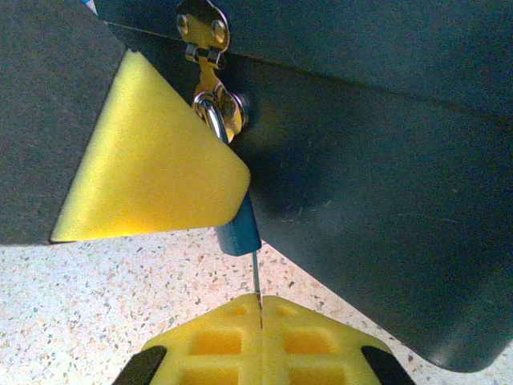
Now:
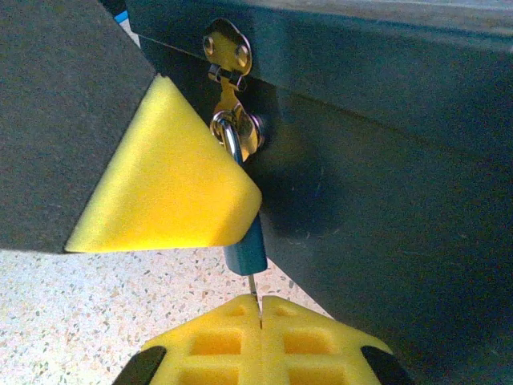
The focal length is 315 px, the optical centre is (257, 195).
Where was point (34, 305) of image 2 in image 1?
[29, 302]
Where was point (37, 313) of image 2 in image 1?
[34, 309]
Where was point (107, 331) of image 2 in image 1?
[109, 313]
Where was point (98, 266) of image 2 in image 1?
[89, 253]
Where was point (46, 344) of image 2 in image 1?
[50, 336]
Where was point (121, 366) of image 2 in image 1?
[129, 341]
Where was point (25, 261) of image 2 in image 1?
[13, 263]
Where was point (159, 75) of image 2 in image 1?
moved
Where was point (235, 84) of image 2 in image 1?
moved
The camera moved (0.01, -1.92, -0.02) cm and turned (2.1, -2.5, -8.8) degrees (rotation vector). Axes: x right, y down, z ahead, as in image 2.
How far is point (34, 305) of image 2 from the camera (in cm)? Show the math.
Match in image 1: (29, 302)
Lens distortion: small
Without the rotation = (29, 302) rotated by (-2.1, 2.5, 8.8) degrees = (33, 277)
Shift in y = 277 − 305 = -28 px
Pixels from centre = 277 − 195 = 82 px
Depth = (focal length × move down − pixels from centre × move ahead) ÷ shift = (315 × (-1.92) − 82 × (-0.02)) ÷ (-28) = (-604.8 − (-1.64)) ÷ (-28) = -603.16 ÷ (-28) = 21.5 cm
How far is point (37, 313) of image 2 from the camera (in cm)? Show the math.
Match in image 1: (34, 309)
Lens distortion: small
Without the rotation = (34, 309) rotated by (-2.1, 2.5, 8.8) degrees = (36, 284)
Shift in y = 284 − 313 = -29 px
Pixels from centre = 284 − 195 = 89 px
Depth = (focal length × move down − pixels from centre × move ahead) ÷ shift = (315 × (-1.92) − 89 × (-0.02)) ÷ (-29) = (-604.8 − (-1.78)) ÷ (-29) = -603.02 ÷ (-29) = 20.8 cm
